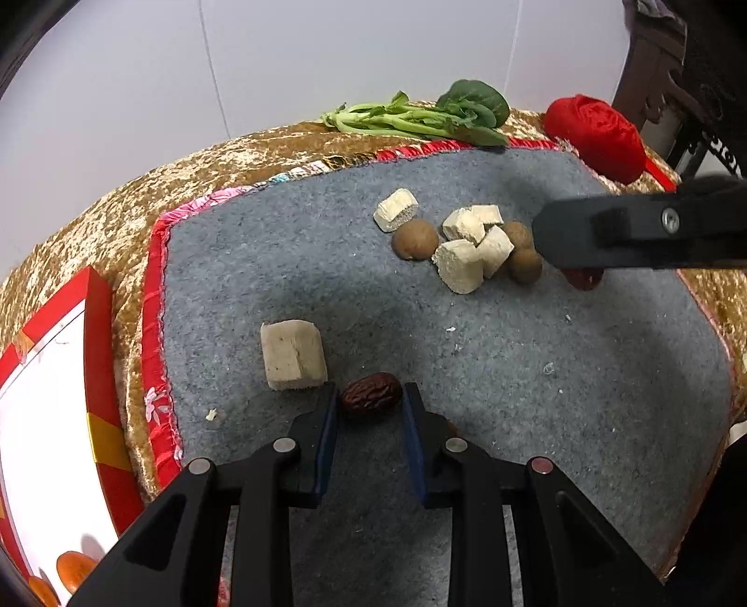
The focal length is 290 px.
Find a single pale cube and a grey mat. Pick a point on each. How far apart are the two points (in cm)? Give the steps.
Single pale cube: at (292, 354), depth ~ 11.0 cm
Grey mat: at (513, 373), depth ~ 12.9 cm
Difference in the image plane ~ 10.3 cm
Depth difference = 12.9 - 11.0 = 1.9 cm
Distance = sqrt(difference in the image plane**2 + depth difference**2) = sqrt(10.3**2 + 1.9**2) = 10.5 cm
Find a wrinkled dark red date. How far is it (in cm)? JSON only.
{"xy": [370, 397], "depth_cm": 11.2}
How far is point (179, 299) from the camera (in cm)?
13.5
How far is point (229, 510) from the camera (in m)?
0.06
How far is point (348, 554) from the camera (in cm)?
8.4
